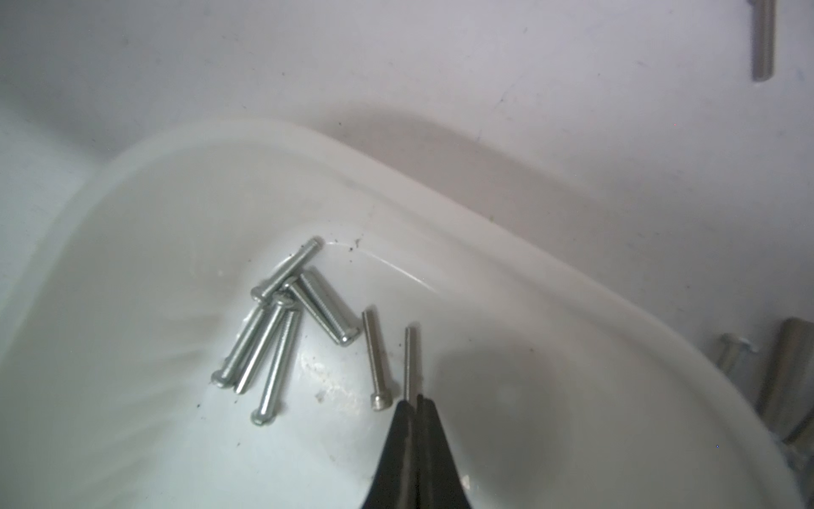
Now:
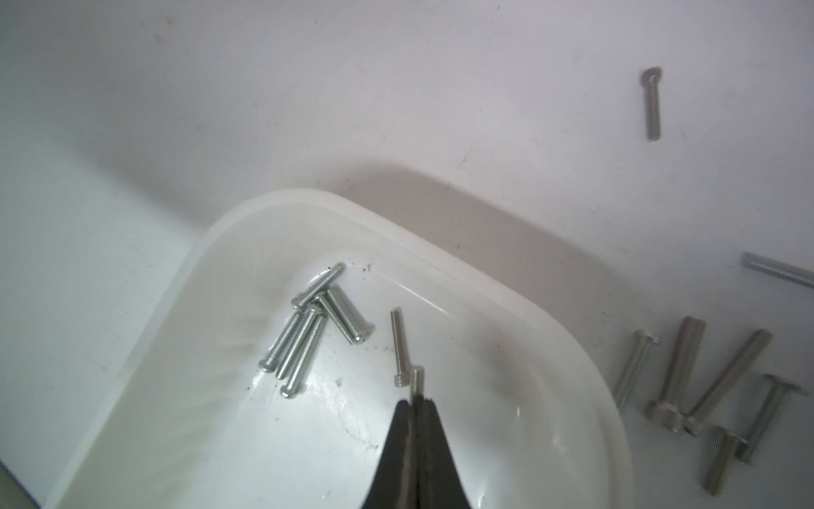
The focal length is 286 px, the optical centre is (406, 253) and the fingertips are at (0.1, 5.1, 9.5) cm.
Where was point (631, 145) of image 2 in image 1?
[729, 87]
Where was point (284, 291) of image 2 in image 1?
[241, 278]
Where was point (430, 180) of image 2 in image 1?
[450, 128]
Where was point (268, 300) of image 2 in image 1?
[219, 293]
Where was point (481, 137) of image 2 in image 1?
[526, 69]
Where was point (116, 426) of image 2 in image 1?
out of view
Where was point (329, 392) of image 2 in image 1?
[307, 409]
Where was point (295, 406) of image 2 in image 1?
[263, 428]
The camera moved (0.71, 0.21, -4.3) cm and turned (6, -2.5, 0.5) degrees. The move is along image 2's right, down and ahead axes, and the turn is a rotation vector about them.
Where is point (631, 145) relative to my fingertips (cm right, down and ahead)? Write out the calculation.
Match in image 1: (729, 87)
Lens distortion: small
Without the rotation = (729, 87) rotated by (-6, 2.5, -0.5) degrees = (738, 115)
Disparity in x = 738 - 631 = 107 px
Pixels from centre = 738 - 406 = 332 px
Depth = (focal length * move right - pixels from centre * move ahead) / disparity = (286 * 0.71 - 332 * (-4.3)) / 107 = (203.06 - (-1427.6)) / 107 = 1630.66 / 107 = 15.2 cm
Right of the camera ~ 12.0 cm
Down from the camera ~ -5.4 cm
From the fingertips = (right, down, depth) - fingertips = (12.0, -5.4, 15.2) - (0.1, 5.1, 9.5) = (11.9, -10.5, 5.7) cm
Between the fingers? no
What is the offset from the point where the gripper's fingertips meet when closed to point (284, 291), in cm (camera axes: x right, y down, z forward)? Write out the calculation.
Match in image 1: (241, 278)
Lens distortion: small
Without the rotation = (241, 278) rotated by (-6, 2.5, -0.5) degrees = (255, 309)
Disparity in x = 255 - 284 = -29 px
Pixels from centre = 255 - 406 = -151 px
Depth = (focal length * move right - pixels from centre * move ahead) / disparity = (286 * 0.71 - (-151) * (-4.3)) / (-29) = (203.06 - 649.3) / (-29) = -446.24 / (-29) = 15.4 cm
Right of the camera = (x - centre x) * depth / focal length = (284 - 406) * 15.4 / 286 = -6.6 cm
Down from the camera = (y - centre y) * depth / focal length = (291 - 253) * 15.4 / 286 = 2.0 cm
From the fingertips = (right, down, depth) - fingertips = (-6.6, 2.0, 15.4) - (0.1, 5.1, 9.5) = (-6.7, -3.1, 5.9) cm
Between the fingers? no
